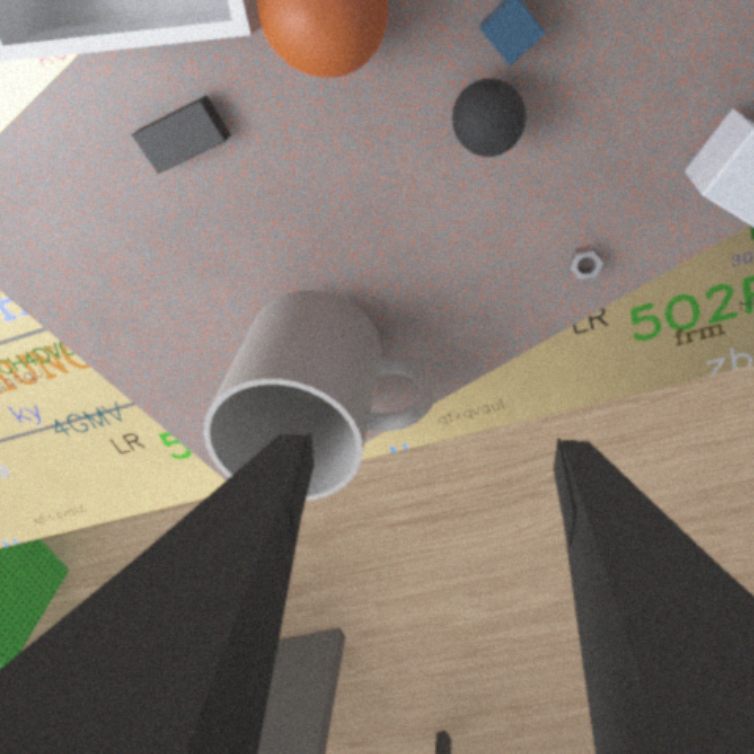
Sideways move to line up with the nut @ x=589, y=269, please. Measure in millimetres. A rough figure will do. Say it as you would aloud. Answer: right by eighty-four millimetres
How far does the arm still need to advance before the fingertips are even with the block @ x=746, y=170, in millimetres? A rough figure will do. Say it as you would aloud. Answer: two hundred thirty-nine millimetres
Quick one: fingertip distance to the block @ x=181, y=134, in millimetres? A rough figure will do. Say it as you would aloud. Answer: three hundred five millimetres
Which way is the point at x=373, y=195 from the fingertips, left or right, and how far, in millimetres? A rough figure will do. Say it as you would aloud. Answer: left by thirty-eight millimetres
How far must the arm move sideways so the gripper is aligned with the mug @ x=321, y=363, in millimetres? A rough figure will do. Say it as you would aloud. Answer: left by sixty-three millimetres
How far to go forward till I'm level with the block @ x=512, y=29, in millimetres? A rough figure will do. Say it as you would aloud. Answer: two hundred fifty-seven millimetres
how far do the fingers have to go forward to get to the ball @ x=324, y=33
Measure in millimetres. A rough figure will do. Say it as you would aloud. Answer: two hundred twenty-five millimetres
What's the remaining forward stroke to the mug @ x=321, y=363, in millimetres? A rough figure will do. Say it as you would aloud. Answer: two hundred sixteen millimetres
